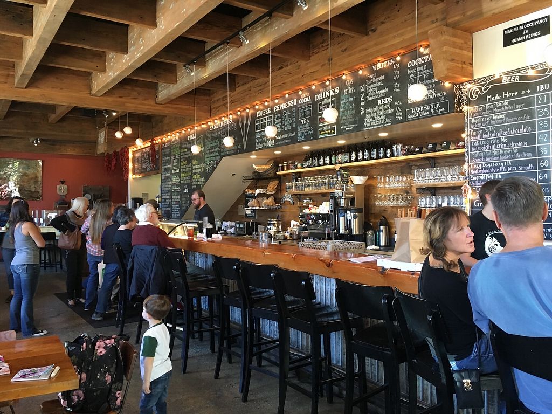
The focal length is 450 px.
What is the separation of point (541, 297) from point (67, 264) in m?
6.35

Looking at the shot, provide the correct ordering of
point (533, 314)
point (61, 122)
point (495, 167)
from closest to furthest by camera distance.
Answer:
point (533, 314), point (495, 167), point (61, 122)

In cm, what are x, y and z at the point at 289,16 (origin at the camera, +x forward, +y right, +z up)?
(451, 14, 193)

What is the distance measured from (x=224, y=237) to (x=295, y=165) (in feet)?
6.52

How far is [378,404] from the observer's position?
9.89ft

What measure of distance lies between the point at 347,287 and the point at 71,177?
39.9 feet

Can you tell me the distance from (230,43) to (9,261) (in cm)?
390

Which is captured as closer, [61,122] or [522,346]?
[522,346]

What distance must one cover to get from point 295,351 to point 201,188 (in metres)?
5.25

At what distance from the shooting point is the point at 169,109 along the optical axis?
7.99m

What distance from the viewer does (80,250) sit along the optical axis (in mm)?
6660

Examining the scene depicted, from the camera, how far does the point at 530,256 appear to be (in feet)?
5.29

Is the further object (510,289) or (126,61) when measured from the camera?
(126,61)

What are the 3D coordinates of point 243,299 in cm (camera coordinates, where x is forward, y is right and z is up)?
(343, -25, -71)

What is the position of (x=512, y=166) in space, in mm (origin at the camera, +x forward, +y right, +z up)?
(3863, 2052, 348)

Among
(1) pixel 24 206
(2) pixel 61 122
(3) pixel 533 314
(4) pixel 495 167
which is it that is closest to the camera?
(3) pixel 533 314

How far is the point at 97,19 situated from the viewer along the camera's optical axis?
5.31 meters

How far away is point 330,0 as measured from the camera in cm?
390

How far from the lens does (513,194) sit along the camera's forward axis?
1701 mm

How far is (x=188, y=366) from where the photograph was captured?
13.0 ft

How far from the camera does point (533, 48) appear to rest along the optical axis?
3666mm

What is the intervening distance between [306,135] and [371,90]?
1.27 m

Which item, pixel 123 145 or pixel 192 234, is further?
pixel 123 145
